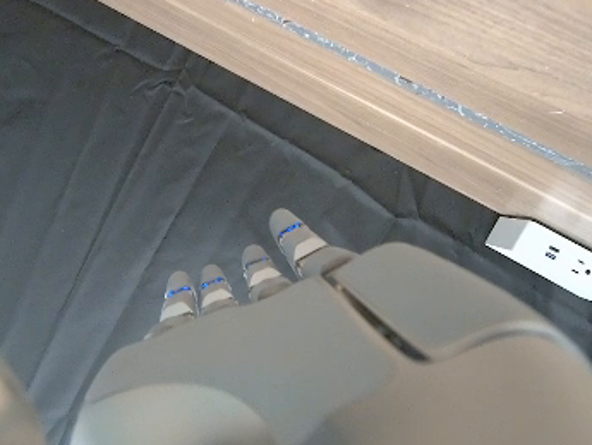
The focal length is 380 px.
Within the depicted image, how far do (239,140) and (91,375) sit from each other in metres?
0.452

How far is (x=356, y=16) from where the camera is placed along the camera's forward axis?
0.290m

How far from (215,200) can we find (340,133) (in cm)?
21.7

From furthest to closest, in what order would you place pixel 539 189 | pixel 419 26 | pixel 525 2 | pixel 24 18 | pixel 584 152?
pixel 24 18 → pixel 539 189 → pixel 584 152 → pixel 419 26 → pixel 525 2

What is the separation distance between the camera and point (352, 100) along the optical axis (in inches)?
18.40

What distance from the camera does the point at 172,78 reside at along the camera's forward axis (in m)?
0.598

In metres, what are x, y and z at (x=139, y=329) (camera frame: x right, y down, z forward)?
(-0.266, 0.167, 0.615)

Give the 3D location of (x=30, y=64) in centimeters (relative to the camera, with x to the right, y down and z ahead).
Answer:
(-46.1, -25.5, 57.9)

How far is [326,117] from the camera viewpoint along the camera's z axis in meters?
0.598

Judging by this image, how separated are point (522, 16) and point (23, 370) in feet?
2.584

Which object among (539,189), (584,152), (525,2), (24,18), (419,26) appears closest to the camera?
(525,2)

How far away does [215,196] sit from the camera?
61.3 centimetres

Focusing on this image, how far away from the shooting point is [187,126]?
604 millimetres

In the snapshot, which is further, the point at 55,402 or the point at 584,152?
the point at 55,402

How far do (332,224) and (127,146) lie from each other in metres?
0.353

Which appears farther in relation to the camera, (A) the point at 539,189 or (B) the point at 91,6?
(B) the point at 91,6

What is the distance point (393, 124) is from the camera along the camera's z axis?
48.6 centimetres

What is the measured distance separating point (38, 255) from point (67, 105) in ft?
0.812

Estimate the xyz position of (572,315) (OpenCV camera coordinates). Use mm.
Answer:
(381, 121, 666)

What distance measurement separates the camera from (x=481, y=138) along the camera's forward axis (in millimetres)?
402

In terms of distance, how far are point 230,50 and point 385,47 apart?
0.832ft

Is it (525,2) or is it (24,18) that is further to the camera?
(24,18)

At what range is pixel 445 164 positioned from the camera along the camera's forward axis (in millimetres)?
539
